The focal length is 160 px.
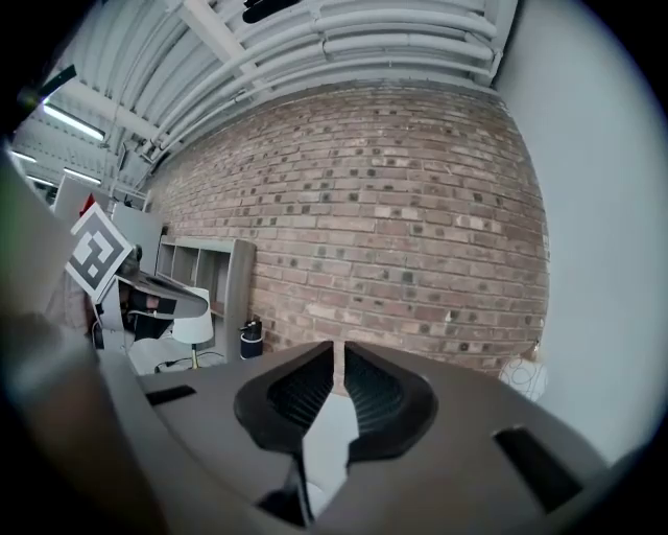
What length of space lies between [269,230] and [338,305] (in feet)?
1.519

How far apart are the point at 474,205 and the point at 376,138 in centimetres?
51.5

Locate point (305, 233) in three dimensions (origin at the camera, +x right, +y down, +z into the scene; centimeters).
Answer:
(-13.6, -14.3, 64.3)

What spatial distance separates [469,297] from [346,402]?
0.611 m

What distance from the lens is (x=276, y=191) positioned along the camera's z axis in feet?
2.312

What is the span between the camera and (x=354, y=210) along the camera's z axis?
1.961ft

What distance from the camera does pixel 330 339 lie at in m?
0.582

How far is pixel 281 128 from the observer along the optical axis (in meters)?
0.756

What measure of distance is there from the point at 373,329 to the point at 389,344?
0.083 meters

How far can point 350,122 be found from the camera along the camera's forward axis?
0.640 m

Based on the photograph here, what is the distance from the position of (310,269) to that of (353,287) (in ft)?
0.611

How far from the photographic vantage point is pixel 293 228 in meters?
0.659

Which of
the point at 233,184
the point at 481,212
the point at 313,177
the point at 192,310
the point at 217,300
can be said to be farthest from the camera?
the point at 233,184

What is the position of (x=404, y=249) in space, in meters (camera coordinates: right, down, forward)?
(0.240, -0.067, 0.542)

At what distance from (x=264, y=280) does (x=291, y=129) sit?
87.5 centimetres

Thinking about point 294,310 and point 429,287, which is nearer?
point 429,287

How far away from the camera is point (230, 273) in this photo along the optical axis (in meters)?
0.568

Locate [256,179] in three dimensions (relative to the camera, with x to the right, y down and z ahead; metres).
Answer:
(-0.452, -0.491, 0.752)

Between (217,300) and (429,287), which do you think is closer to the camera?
(429,287)

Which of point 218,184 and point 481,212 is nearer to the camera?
point 481,212

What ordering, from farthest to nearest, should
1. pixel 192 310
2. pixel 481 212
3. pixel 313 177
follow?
pixel 313 177, pixel 481 212, pixel 192 310

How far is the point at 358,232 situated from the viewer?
1.929 ft

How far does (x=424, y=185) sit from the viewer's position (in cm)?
53.6
